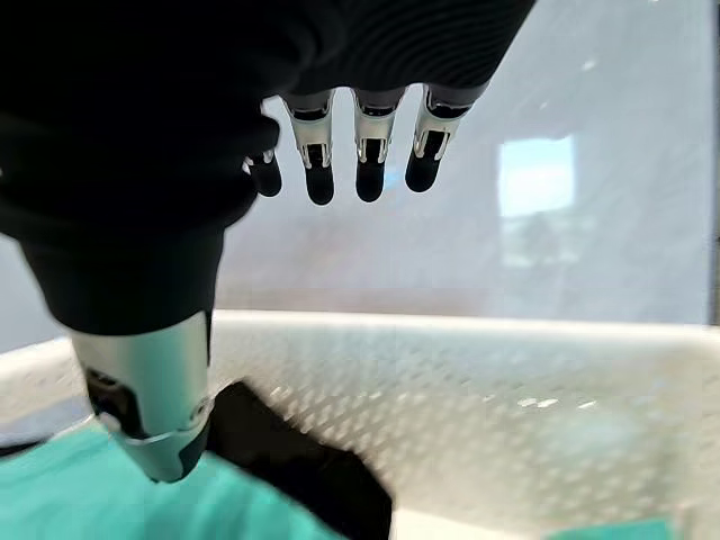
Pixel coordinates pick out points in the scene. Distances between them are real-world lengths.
As the crow flies, pixel 469,255 to pixel 356,263 is 14.6 cm.
Compared with pixel 393,429, pixel 469,281 is farther from the lens by 16.3 cm.
The distance from the camera to pixel 469,255 is 43.9 cm.
In the depth comparison of pixel 522,286 and pixel 345,361, the closer one is pixel 345,361.
